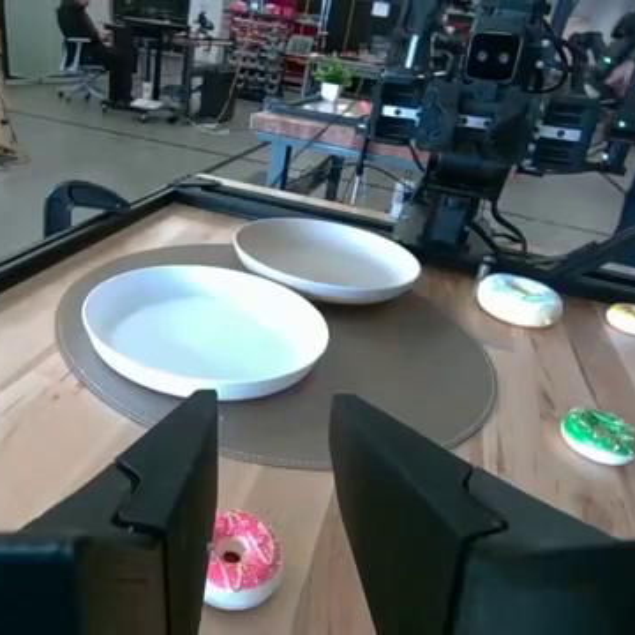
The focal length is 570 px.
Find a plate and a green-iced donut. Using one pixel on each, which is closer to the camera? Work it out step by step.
Plate: at (196, 327), depth: about 49.9 cm
Green-iced donut: at (600, 434), depth: about 41.0 cm
Depths: 41.0 < 49.9
Closer: green-iced donut
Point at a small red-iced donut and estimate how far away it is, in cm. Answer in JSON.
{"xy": [247, 563], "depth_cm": 28.2}
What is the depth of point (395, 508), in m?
0.077
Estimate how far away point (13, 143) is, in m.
4.205
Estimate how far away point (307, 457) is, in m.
0.369
